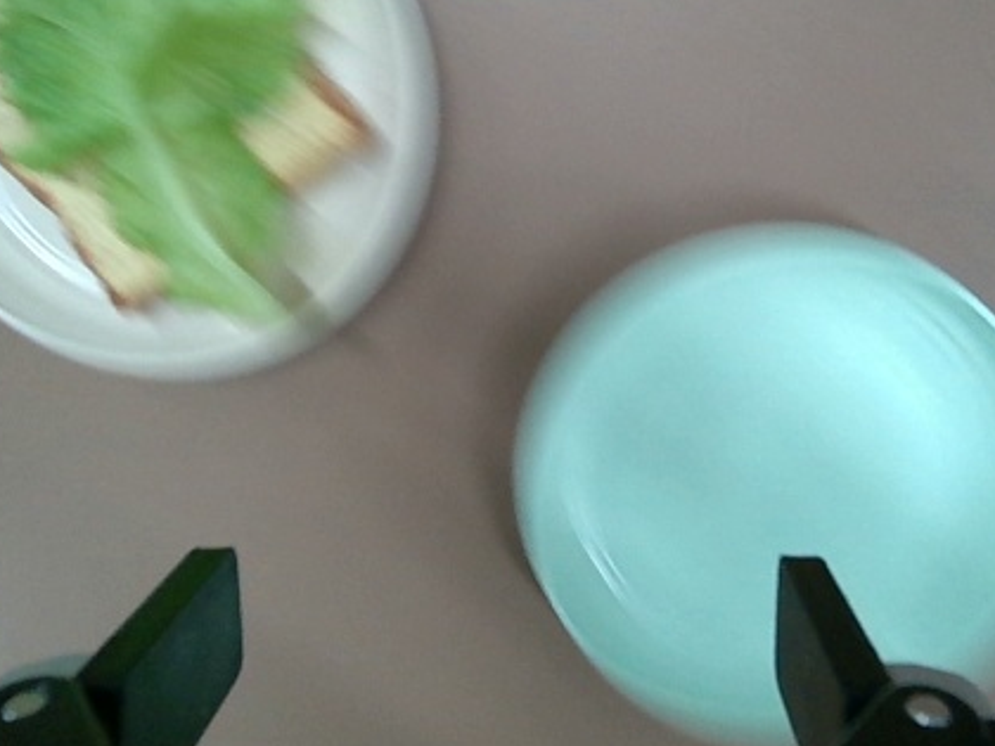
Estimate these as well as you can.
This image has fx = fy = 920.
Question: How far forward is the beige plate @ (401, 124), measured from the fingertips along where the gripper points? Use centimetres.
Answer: 17.1 cm

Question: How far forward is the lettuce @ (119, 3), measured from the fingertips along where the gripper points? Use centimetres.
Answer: 14.6 cm

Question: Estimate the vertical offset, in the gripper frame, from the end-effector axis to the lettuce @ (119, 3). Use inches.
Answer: 4.8 in up

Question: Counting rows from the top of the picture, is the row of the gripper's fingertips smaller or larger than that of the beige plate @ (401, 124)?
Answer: larger

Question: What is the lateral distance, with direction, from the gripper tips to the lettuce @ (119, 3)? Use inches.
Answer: 5.3 in left

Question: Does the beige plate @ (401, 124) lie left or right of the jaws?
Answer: left

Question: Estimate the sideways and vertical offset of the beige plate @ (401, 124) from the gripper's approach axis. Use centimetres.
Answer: 4.9 cm left, 8.3 cm up

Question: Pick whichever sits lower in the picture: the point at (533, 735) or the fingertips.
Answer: the point at (533, 735)

